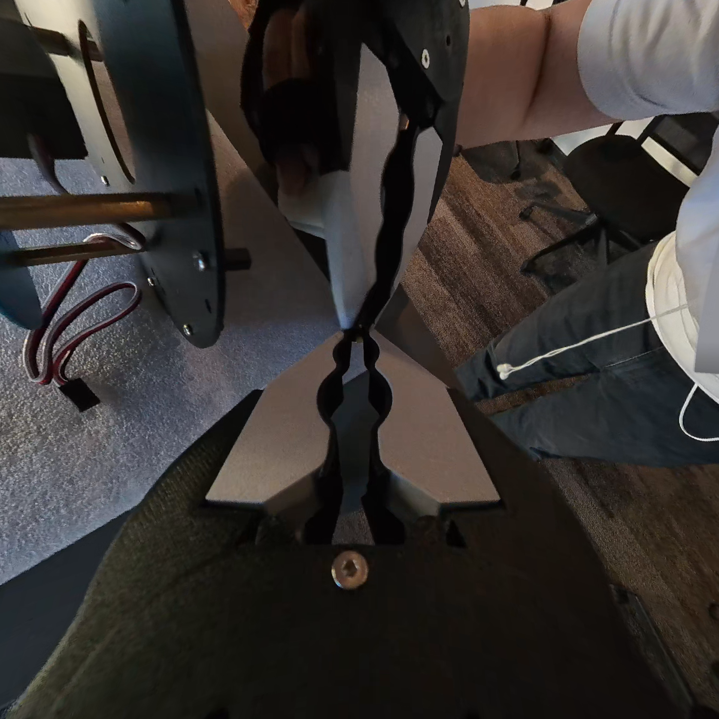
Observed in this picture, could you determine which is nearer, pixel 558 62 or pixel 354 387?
pixel 354 387

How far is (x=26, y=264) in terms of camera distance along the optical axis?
0.11 metres

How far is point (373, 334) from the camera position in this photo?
0.13 metres

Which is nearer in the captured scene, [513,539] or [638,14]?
[513,539]

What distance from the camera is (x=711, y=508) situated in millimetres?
1214

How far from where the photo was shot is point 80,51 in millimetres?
97

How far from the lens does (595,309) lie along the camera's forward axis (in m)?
0.56

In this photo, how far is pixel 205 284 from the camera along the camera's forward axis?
8.2cm

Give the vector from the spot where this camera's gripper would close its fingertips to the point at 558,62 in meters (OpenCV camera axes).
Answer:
(0.168, -0.235, 0.101)

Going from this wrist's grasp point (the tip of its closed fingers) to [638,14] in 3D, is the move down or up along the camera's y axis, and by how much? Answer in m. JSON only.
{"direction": "up", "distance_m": 0.230}

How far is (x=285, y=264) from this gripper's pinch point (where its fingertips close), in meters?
0.06

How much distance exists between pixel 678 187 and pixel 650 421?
4.498 ft

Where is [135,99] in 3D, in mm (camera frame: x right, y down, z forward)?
(-53, -61, 71)

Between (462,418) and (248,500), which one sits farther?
(462,418)

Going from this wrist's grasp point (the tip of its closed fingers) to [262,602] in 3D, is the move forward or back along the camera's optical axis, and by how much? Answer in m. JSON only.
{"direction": "back", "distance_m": 0.106}

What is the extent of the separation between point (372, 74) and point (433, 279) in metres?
1.45

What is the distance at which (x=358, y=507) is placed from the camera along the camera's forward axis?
0.13m

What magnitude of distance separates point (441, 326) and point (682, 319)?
1.02 meters

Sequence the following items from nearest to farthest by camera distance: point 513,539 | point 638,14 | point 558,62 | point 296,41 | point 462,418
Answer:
point 513,539 → point 462,418 → point 296,41 → point 638,14 → point 558,62

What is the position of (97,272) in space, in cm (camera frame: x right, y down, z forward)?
(-13.5, -4.5, 15.5)

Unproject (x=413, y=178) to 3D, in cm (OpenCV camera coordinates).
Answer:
(2.5, -8.4, 14.1)

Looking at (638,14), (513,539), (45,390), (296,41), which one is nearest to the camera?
(513,539)

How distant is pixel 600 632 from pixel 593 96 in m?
0.38

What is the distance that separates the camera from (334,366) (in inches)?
4.18

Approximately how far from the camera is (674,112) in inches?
9.70

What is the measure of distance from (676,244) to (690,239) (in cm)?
2.7
